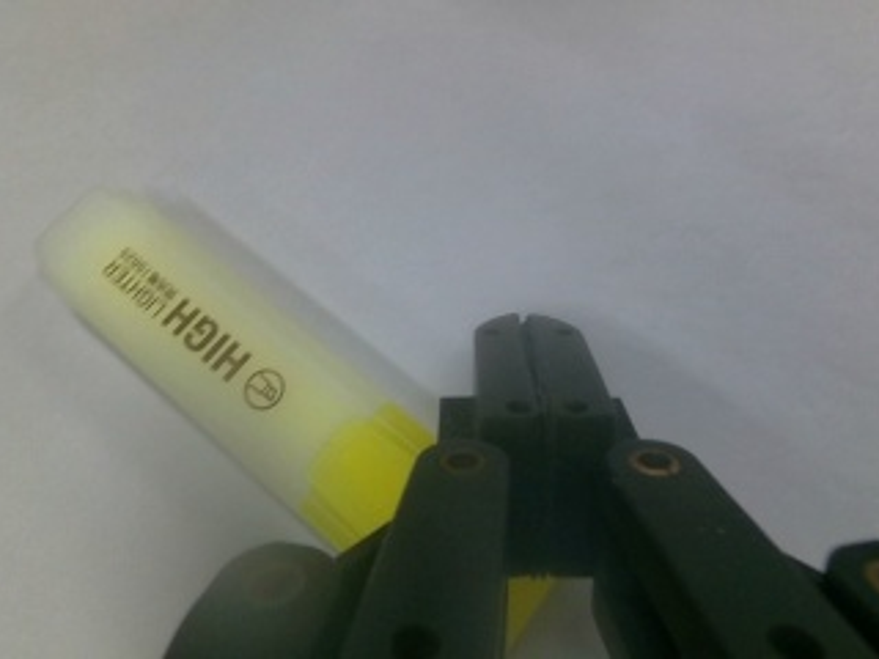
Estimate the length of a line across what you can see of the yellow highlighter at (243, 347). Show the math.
True size ≈ 3.2 cm
Edges: (184, 413), (295, 291)
Size in pixels = √((295 - 184)² + (413 - 291)²) = 165 px
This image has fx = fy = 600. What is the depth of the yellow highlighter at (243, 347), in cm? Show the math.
Distance = focal length × true size / size in pixels = 600 × 3.2 / 165 = 11.6 cm
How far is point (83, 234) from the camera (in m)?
0.131
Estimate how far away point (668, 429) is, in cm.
10.9
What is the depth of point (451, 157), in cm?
13.4
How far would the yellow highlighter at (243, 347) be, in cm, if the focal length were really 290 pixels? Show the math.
Distance = focal length × true size / size in pixels = 290 × 3.2 / 165 = 5.6 cm
